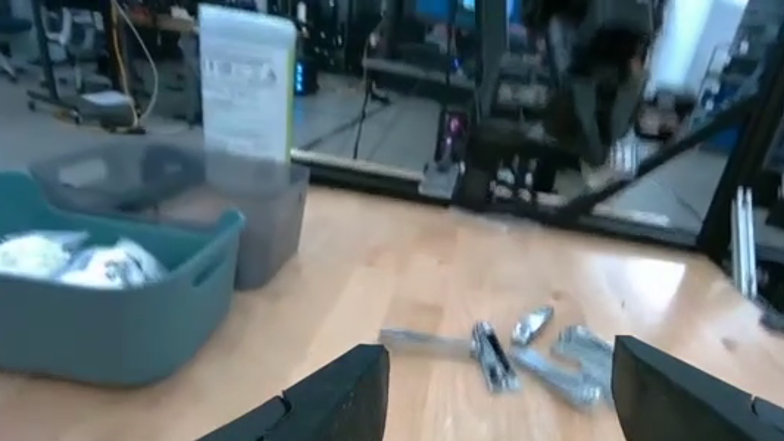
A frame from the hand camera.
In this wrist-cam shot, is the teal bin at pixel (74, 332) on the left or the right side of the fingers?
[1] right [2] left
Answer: [2] left
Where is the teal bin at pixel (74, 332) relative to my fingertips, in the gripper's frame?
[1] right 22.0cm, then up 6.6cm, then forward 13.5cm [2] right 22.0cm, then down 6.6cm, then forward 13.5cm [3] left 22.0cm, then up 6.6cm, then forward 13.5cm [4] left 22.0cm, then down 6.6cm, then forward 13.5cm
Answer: [4] left 22.0cm, then down 6.6cm, then forward 13.5cm
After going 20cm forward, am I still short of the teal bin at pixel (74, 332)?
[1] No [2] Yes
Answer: [1] No
